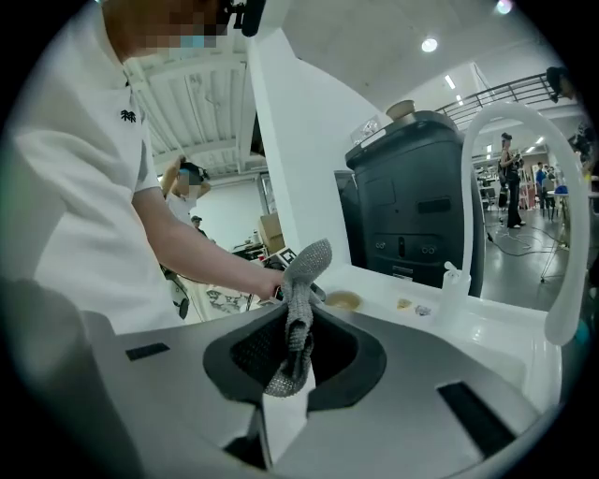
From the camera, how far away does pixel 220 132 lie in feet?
6.176

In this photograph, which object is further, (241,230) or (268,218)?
(241,230)

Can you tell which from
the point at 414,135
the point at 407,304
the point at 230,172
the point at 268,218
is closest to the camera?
the point at 407,304

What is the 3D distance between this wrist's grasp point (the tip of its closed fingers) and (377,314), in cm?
35.4

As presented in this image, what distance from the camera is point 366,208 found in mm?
664

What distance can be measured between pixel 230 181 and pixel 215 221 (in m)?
0.973

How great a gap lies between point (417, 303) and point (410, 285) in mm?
68

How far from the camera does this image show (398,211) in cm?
50.2

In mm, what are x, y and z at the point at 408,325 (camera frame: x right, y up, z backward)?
(259, -210, -251)

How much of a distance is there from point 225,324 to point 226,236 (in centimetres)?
333.6

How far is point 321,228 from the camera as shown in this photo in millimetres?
576

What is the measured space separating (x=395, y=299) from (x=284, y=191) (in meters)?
0.532

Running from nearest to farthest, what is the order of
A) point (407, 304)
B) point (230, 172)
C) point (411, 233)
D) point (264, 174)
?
point (407, 304)
point (411, 233)
point (264, 174)
point (230, 172)

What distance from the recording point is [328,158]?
582 mm

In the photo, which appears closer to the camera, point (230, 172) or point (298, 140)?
point (298, 140)

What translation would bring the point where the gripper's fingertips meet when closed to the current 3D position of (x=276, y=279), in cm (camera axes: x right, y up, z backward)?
(-4.5, -4.6, -21.0)

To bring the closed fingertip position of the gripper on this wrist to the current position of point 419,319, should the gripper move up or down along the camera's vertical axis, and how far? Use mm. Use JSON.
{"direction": "down", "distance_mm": 138}

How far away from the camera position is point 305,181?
0.542m

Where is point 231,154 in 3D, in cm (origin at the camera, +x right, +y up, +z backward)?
(-138.9, 169.2, -251.5)

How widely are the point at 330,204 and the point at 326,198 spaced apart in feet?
0.106

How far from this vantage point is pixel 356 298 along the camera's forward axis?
406 mm

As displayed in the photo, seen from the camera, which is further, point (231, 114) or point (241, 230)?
point (241, 230)

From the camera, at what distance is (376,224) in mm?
627

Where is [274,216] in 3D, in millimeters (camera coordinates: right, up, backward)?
(-274, 227, -1570)

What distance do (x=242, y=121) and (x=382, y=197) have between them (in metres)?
2.137

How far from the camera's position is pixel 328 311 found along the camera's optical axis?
3.42 inches

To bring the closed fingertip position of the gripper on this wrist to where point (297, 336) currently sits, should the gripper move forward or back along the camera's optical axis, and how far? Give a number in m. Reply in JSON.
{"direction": "back", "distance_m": 0.024}
